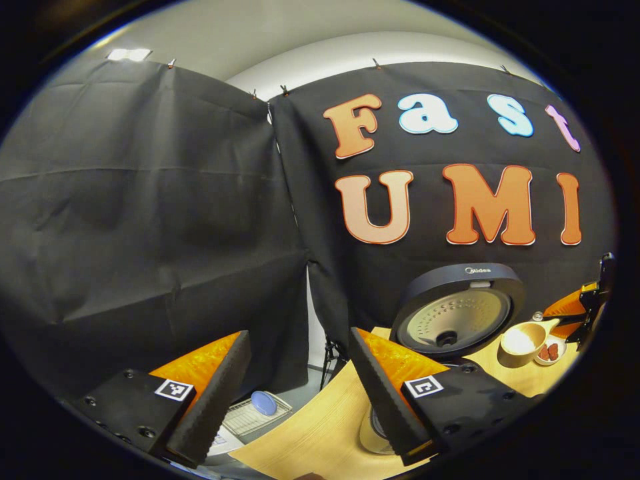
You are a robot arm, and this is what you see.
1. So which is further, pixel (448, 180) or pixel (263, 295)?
Pixel (263, 295).
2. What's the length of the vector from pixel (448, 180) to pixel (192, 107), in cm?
100.2 centimeters.
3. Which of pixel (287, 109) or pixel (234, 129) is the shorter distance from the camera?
Pixel (234, 129).
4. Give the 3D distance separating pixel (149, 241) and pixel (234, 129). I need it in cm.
67.8 centimeters.
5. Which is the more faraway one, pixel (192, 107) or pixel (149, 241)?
Pixel (192, 107).
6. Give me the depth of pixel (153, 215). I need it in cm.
44.1 centimeters.
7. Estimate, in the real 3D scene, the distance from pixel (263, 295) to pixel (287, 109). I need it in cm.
116.6 centimeters.
